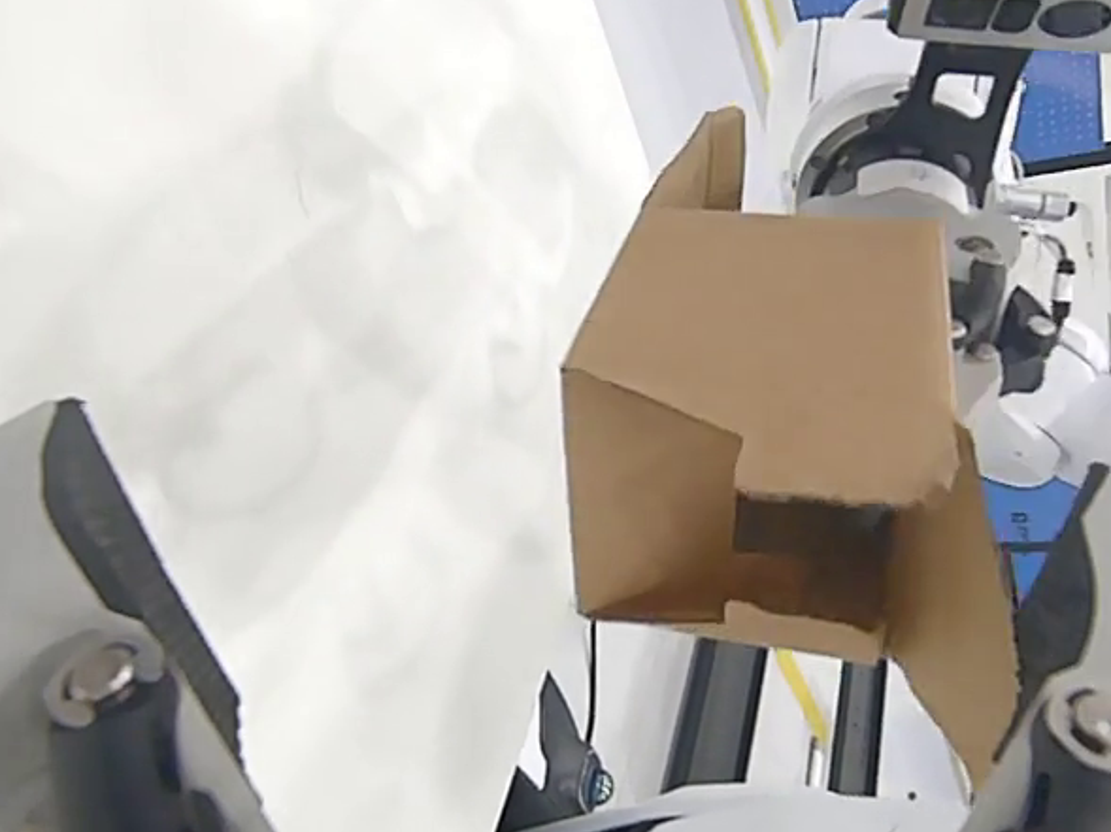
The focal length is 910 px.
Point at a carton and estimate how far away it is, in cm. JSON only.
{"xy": [768, 400], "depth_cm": 18.4}
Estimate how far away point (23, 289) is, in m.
0.257
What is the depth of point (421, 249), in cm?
43.8
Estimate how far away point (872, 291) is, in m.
0.207
